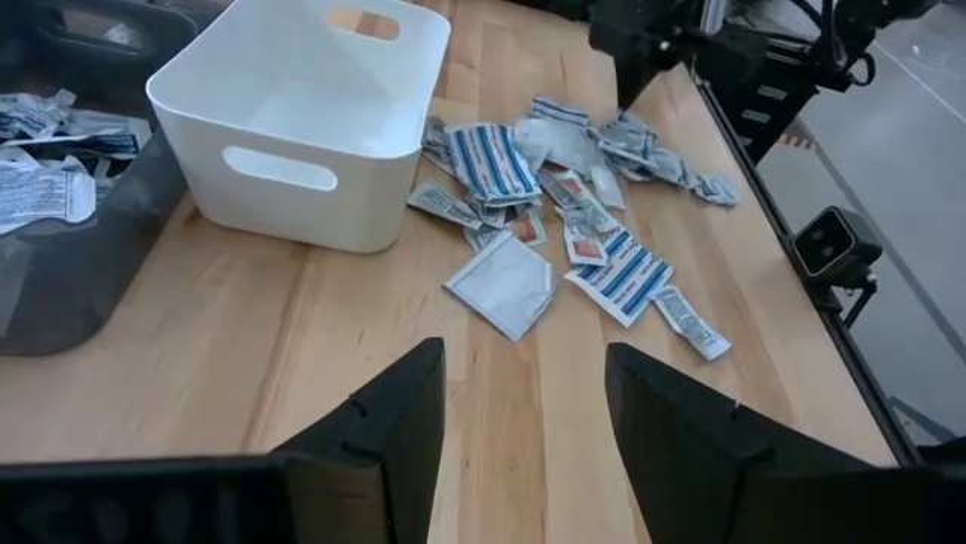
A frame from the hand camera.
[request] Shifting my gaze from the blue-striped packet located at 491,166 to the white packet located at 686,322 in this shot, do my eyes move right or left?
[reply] right
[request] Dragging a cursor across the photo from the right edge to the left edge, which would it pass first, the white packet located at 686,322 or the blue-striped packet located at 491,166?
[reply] the white packet
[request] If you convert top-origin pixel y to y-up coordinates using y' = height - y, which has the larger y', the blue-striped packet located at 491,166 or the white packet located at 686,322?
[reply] the blue-striped packet
